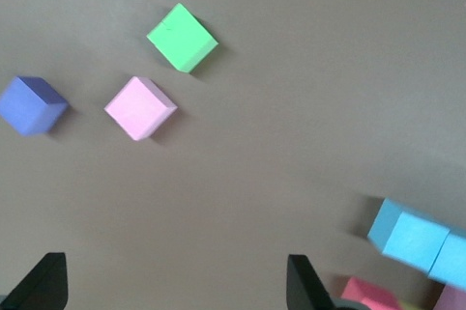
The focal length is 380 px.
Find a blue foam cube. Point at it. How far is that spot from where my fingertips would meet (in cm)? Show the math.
Where the fingertips would meet: pixel (176, 275), depth ≈ 16.4 cm
Blue foam cube: pixel (406, 236), depth ≈ 46.0 cm
Forward = object depth - fingertip depth = 46.0 - 16.4 = 29.6 cm
Right of the fingertips ≈ 26.5 cm
Down from the fingertips ≈ 6.4 cm
Straight-line distance = √(forward² + right² + down²) = √(29.6² + 26.5² + 6.4²) = 40.2 cm
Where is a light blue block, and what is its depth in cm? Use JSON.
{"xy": [464, 260], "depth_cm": 44.6}
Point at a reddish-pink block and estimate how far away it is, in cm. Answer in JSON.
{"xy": [364, 292], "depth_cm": 49.7}
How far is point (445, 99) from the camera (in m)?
0.489
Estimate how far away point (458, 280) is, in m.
0.449
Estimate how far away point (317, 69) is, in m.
0.507
